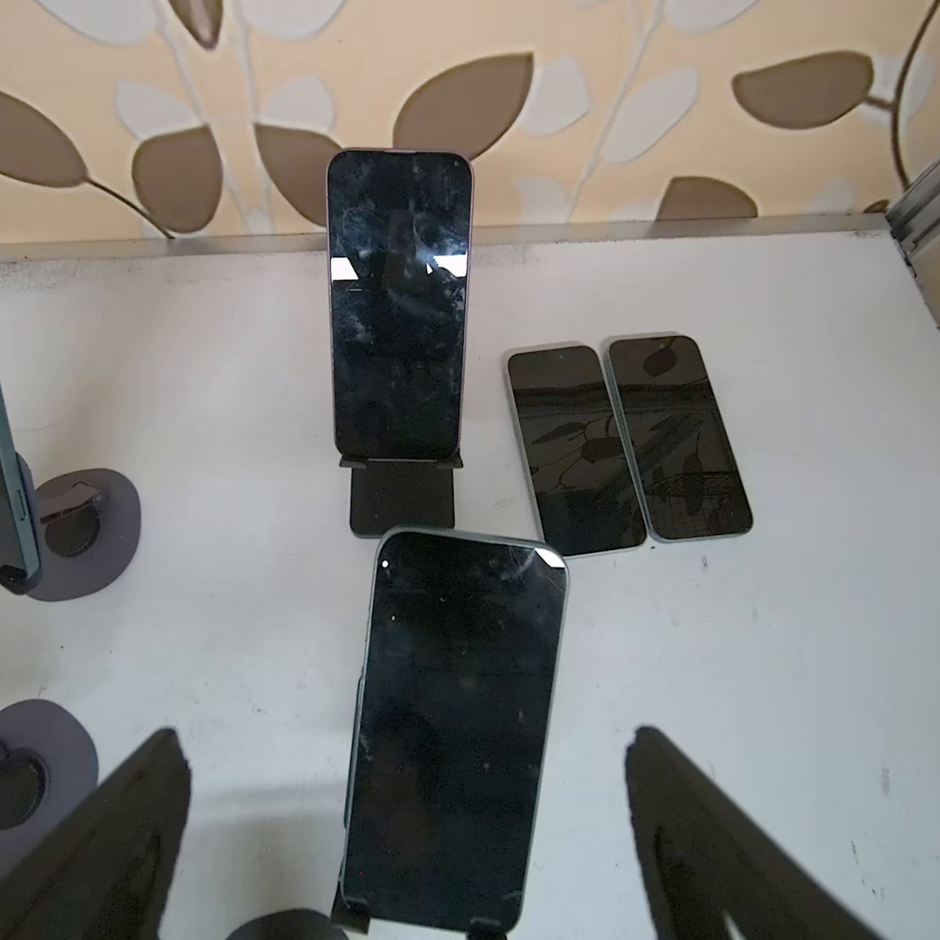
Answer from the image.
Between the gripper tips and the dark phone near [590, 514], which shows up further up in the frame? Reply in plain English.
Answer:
In the frame, the dark phone near [590, 514] appears further up.
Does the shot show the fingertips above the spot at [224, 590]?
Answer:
No.
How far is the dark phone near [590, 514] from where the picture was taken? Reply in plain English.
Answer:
0.355m or so.
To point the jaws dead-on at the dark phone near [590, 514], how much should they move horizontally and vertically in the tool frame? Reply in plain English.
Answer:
It's 0.126m to the right and 0.106m down in the gripper's frame.
